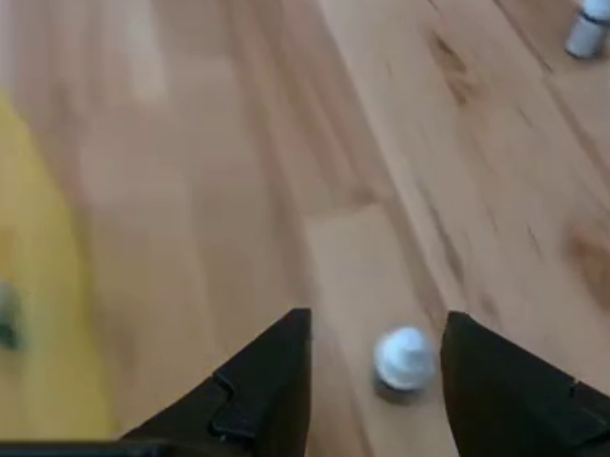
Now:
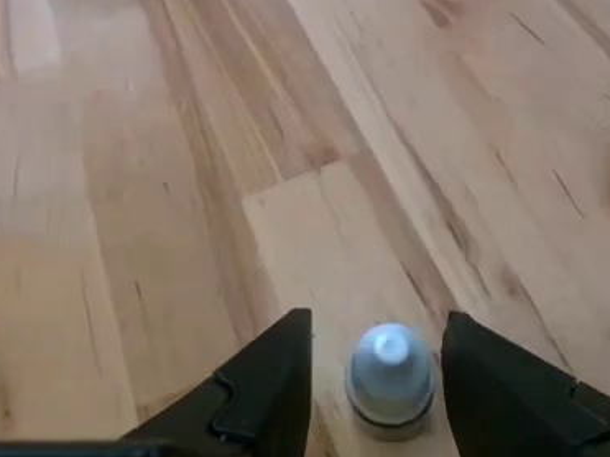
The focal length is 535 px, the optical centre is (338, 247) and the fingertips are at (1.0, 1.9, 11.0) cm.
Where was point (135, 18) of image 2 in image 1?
[227, 67]
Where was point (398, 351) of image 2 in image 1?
[414, 342]
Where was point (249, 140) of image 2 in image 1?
[311, 178]
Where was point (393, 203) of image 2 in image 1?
[413, 240]
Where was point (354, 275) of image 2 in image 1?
[381, 291]
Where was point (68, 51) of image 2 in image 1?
[172, 88]
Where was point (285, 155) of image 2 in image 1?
[337, 192]
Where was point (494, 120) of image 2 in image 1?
[491, 185]
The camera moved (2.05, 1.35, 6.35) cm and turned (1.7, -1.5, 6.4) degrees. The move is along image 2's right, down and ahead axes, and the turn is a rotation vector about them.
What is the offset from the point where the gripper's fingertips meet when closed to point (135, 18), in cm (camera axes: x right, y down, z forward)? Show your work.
In image 1: (227, 67)
Lens distortion: small
Corrected for the turn = (227, 67) rotated by (-1.7, 1.5, -6.4) degrees = (224, 98)
Parallax in x = 224 - 135 = 89 px
Pixels from centre = 224 - 338 = -114 px
Depth = (focal length × move right - pixels from centre × move ahead) / parallax = (535 × 2.05 - (-114) × 6.35) / 89 = (1096.75 - (-723.9)) / 89 = 1820.65 / 89 = 20.5 cm
Right of the camera = (x - centre x) × depth / focal length = (135 - 338) × 20.5 / 535 = -7.8 cm
Down from the camera = (y - centre y) × depth / focal length = (18 - 247) × 20.5 / 535 = -8.8 cm
Offset = (right, down, depth) - fingertips = (-7.8, -8.8, 20.5) - (1.0, 1.9, 11.0) = (-8.8, -10.7, 9.5) cm
Between the fingers? no
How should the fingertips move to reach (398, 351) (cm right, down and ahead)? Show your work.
In image 1: (414, 342)
Lens distortion: small
Corrected for the turn = (414, 342) rotated by (-1.7, 1.5, -6.4) degrees = (440, 349)
Parallax in x = 440 - 398 = 42 px
Pixels from centre = 440 - 338 = 102 px
Depth = (focal length × move right - pixels from centre × move ahead) / parallax = (535 × 2.05 - 102 × 6.35) / 42 = (1096.75 - 647.7) / 42 = 449.05 / 42 = 10.7 cm
Right of the camera = (x - centre x) × depth / focal length = (398 - 338) × 10.7 / 535 = 1.2 cm
Down from the camera = (y - centre y) × depth / focal length = (351 - 247) × 10.7 / 535 = 2.1 cm
Offset = (right, down, depth) - fingertips = (1.2, 2.1, 10.7) - (1.0, 1.9, 11.0) = (0.2, 0.2, -0.3) cm
Between the fingers? yes
